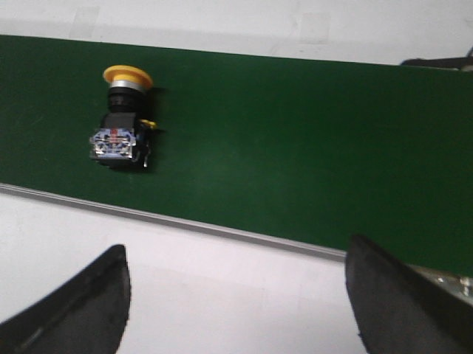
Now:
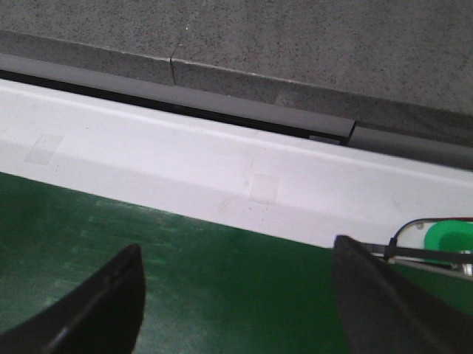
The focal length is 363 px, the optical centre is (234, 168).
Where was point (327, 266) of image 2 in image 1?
[390, 83]
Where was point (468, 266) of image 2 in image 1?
out of view
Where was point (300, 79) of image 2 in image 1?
out of view
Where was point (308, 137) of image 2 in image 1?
out of view
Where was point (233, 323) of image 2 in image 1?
[294, 146]
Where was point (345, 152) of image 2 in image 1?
out of view
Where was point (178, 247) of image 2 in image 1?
[231, 86]
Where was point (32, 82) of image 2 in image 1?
out of view
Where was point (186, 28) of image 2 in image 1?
out of view
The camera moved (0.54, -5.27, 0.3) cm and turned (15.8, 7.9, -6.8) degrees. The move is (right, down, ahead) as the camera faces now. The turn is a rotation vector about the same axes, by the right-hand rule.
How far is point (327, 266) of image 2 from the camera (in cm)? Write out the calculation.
In image 1: (390, 83)
Lens distortion: small
With the camera's turn undone = (390, 83) rotated by (-15.8, -7.9, 6.8) degrees = (334, 201)
Disparity in y = 201 − 266 = -65 px
Pixels from centre = 201 − 168 = 33 px
Depth = (focal length × move down − pixels from centre × move ahead) / disparity = (363 × (-5.27) − 33 × 0.3) / (-65) = (-1913.01 − 9.9) / (-65) = -1922.91 / (-65) = 29.6 cm
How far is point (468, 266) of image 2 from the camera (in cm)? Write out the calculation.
In image 1: out of view, so can't triangulate
Depth ≈ 30.1 cm
